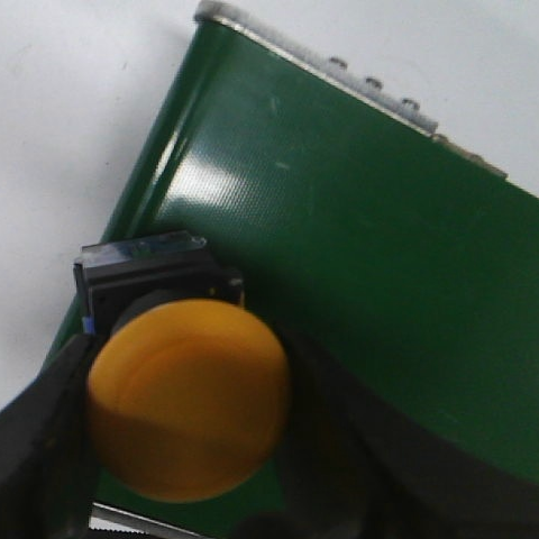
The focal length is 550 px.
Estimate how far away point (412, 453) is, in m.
0.069
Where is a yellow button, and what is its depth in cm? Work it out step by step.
Location: (188, 403)
Edge pixels: (188, 300), (188, 501)
Apparent size = 501 - 300 = 201 px
Physical size ~ 3.6 cm
Distance = focal length * physical size / apparent size = 550 * 3.6 / 201 = 9.9 cm
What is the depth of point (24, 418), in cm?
8.0
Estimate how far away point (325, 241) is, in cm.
18.0
